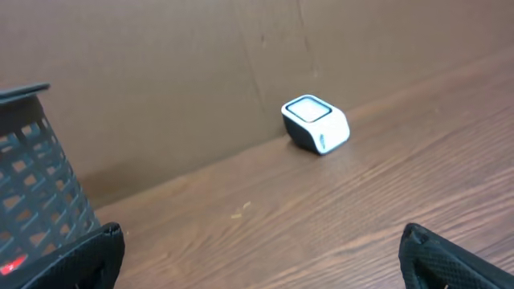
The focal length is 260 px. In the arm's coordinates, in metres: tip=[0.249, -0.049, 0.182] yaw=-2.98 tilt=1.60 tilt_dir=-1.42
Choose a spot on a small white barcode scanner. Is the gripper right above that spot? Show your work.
Small white barcode scanner: at (316, 124)
Where the gripper would land: below the picture
Offset right in the picture ≈ 0.076 m
Offset up in the picture ≈ 0.403 m
Picture right, in the arm's axes = (cos(yaw), sin(yaw)) = (cos(-2.98), sin(-2.98)) = (-0.987, -0.161)
Picture up, in the arm's axes = (-sin(yaw), cos(yaw)) = (0.161, -0.987)
Move = offset right · picture right + offset up · picture up = 0.076 · (-0.987, -0.161) + 0.403 · (0.161, -0.987) = (-0.010, -0.410) m
Target = tip + move = (0.249, -0.049) + (-0.010, -0.410) = (0.239, -0.459) m
Length of the move = √((-0.010)² + (-0.410)²) = 0.410 m
Lined up (within 0.02 m)? 0.410 ≥ 0.02, so no
